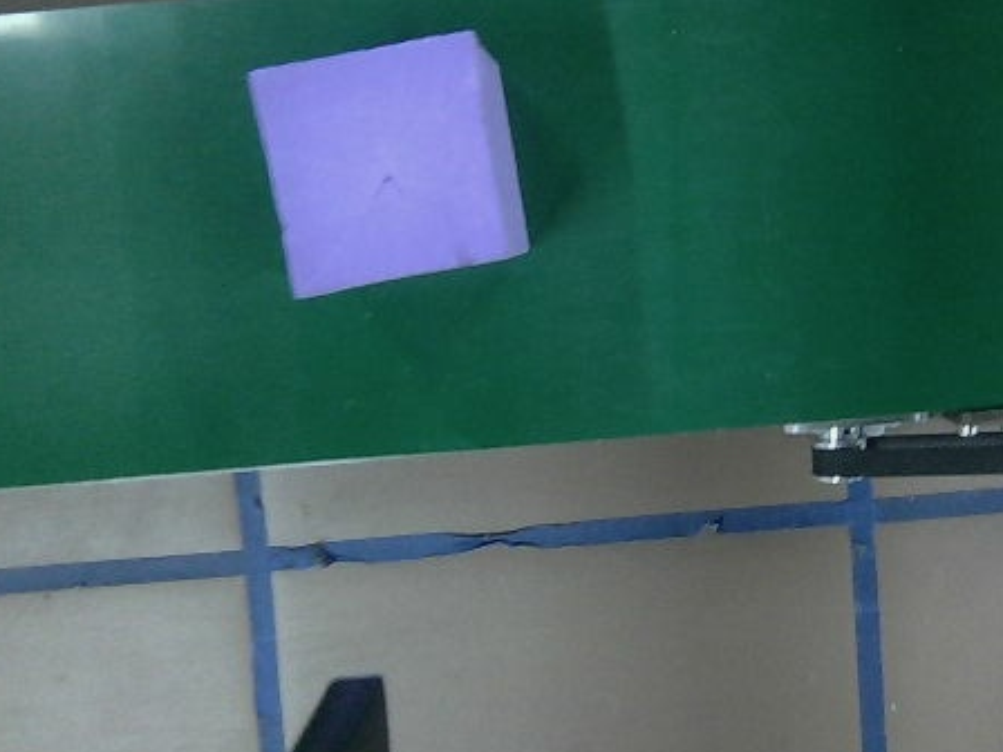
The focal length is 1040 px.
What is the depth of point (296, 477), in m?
0.408
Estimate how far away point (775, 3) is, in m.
0.333
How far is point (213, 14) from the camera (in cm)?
33.0
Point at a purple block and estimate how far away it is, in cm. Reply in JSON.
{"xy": [383, 139], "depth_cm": 29.5}
